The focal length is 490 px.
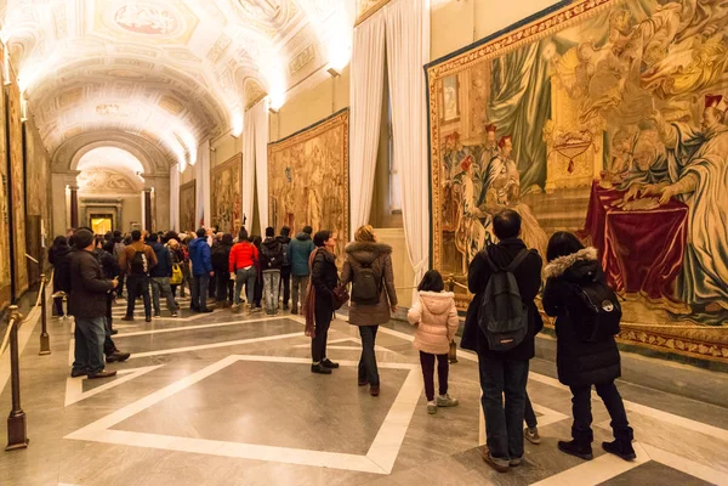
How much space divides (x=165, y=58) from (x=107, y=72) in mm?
3111

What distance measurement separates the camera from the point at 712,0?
14.7 ft

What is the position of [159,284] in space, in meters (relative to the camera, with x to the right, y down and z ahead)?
(-3.95, 0.81, 9.41)

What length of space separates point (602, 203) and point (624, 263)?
27.6 inches

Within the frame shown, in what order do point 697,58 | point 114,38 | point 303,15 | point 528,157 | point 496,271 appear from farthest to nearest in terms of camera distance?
point 114,38, point 303,15, point 528,157, point 697,58, point 496,271

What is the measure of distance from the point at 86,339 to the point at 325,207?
699cm

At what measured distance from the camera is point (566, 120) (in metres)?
5.88

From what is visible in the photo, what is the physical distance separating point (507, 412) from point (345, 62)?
9379 millimetres

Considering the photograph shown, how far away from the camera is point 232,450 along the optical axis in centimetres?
362

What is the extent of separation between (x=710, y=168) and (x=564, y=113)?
1801 mm

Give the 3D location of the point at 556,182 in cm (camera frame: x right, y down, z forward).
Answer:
(238, -74, 602)

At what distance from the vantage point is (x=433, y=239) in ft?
26.9

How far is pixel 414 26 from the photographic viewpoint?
8.35m

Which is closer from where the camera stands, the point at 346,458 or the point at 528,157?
the point at 346,458

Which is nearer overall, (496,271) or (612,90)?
(496,271)

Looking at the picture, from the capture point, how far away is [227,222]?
62.6ft

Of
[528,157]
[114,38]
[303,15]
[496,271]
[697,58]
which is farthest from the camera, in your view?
[114,38]

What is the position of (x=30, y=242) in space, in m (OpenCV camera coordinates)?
(-9.13, -0.02, 13.34)

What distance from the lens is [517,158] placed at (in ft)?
21.4

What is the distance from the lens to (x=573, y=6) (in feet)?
18.8

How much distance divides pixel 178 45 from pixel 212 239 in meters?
7.52

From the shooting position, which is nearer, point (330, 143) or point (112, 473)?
point (112, 473)

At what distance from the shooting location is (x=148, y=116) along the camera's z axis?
24469mm
